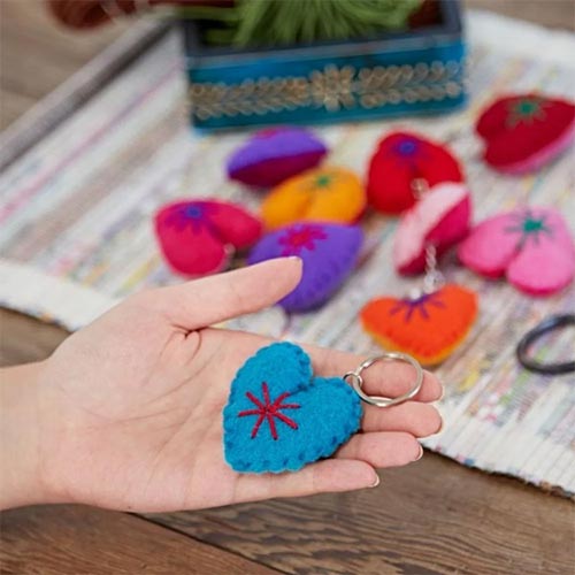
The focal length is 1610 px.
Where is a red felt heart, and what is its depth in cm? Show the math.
Pixel: (204, 235)
Edges: (158, 239), (261, 228)
Span in pixels = √((261 − 158)² + (239 − 228)²) = 104 px
Actual span ≈ 5.5 cm
Distance = focal length × actual span ÷ span in pixels = 1610 × 5.5 ÷ 104 = 85.1 cm
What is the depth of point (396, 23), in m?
0.932
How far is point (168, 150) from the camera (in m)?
0.962
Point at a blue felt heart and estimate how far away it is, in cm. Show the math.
Pixel: (285, 413)
Edges: (223, 434), (353, 391)
Span in pixels = √((353 − 223)² + (434 − 391)²) = 137 px
Actual span ≈ 5.9 cm
Distance = focal length × actual span ÷ span in pixels = 1610 × 5.9 ÷ 137 = 69.3 cm
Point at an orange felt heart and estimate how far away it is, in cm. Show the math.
Pixel: (422, 322)
Edges: (363, 328), (475, 316)
Span in pixels = √((475 − 363)² + (328 − 316)²) = 113 px
Actual span ≈ 5.5 cm
Distance = focal length × actual span ÷ span in pixels = 1610 × 5.5 ÷ 113 = 78.4 cm
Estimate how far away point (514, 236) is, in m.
0.823
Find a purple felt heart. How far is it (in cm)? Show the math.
Pixel: (315, 257)
Edges: (250, 263), (360, 247)
Span in pixels = √((360 − 250)² + (263 − 247)²) = 111 px
Actual span ≈ 5.7 cm
Distance = focal length × actual span ÷ span in pixels = 1610 × 5.7 ÷ 111 = 82.7 cm
